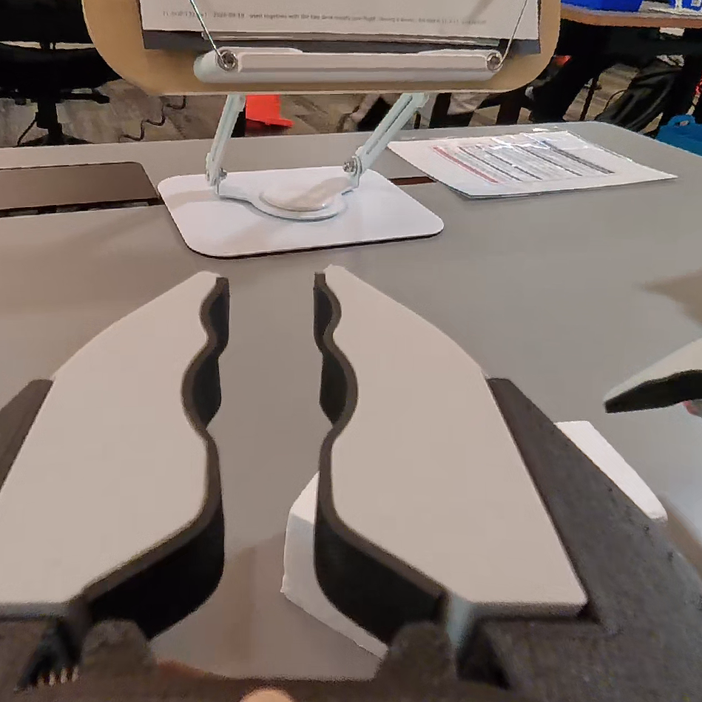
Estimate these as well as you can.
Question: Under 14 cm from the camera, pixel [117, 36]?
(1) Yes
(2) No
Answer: 2

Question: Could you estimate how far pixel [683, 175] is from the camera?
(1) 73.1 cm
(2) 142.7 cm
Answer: 1

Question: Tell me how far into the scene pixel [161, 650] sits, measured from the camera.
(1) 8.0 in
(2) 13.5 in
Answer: 1

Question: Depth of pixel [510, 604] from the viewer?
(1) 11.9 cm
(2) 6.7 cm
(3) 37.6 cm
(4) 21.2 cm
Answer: 2

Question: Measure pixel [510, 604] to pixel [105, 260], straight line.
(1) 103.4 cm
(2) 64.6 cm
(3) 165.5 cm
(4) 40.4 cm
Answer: 4

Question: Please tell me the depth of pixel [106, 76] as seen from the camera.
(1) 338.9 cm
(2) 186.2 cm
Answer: 2

